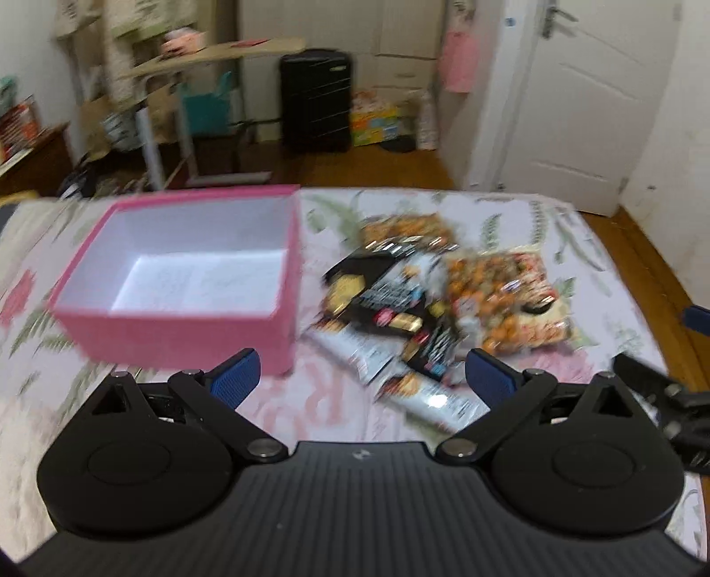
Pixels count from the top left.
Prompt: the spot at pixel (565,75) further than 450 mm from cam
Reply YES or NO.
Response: YES.

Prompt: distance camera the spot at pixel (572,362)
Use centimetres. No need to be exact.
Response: ~36 cm.

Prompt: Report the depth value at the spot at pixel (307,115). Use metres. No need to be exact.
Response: ~1.49 m.

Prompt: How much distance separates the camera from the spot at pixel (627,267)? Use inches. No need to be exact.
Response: ~49 in.

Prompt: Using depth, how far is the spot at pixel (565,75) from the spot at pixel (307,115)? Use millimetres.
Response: ~1219 mm.

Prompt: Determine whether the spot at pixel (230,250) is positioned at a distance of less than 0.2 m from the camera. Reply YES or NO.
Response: NO.

